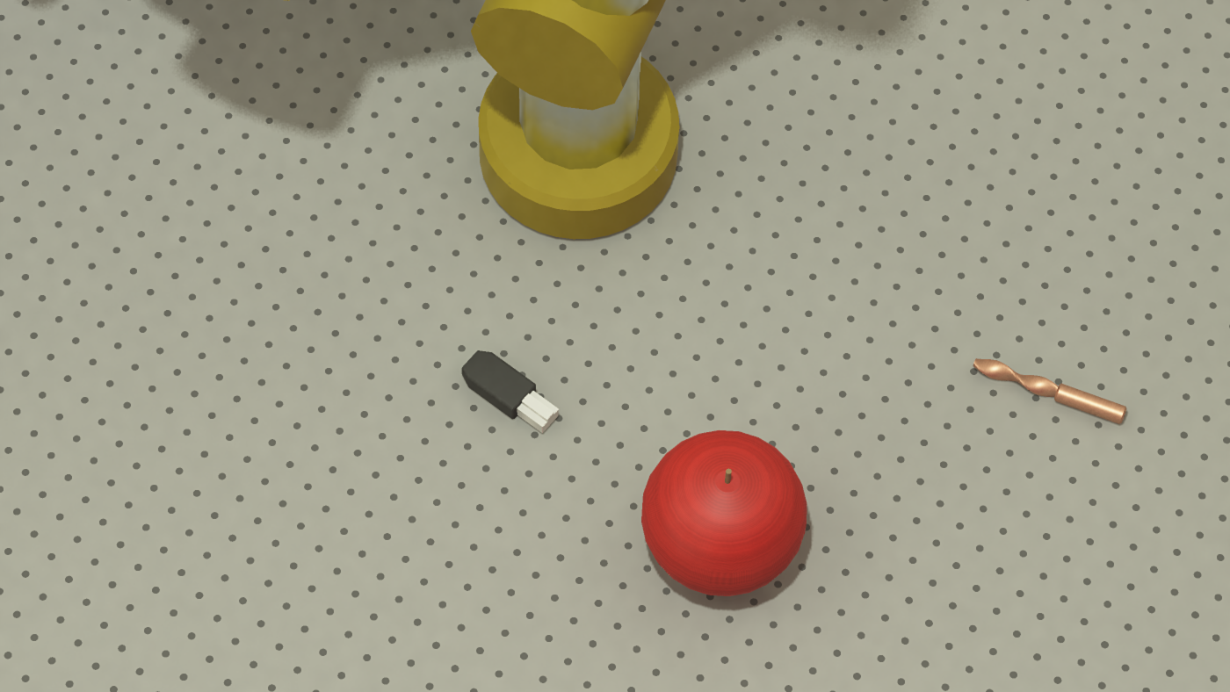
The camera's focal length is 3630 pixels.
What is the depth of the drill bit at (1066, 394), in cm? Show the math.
True size ≈ 7.1 cm
Endpoints: (975, 362), (1123, 415)
Size in the image = sqrt((1123 - 975)^2 + (415 - 362)^2) = 157 px
Distance from the camera = focal length * true size / size in the image = 3630 * 7.1 / 157 = 164.2 cm
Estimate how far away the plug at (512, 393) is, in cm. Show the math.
True size ≈ 4.8 cm
Endpoints: (467, 361), (551, 421)
Size in the image = sqrt((551 - 467)^2 + (421 - 361)^2) = 103 px
Distance from the camera = focal length * true size / size in the image = 3630 * 4.8 / 103 = 169.2 cm
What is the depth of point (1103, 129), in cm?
171.6
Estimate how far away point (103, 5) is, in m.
1.74
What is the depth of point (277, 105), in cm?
171.4
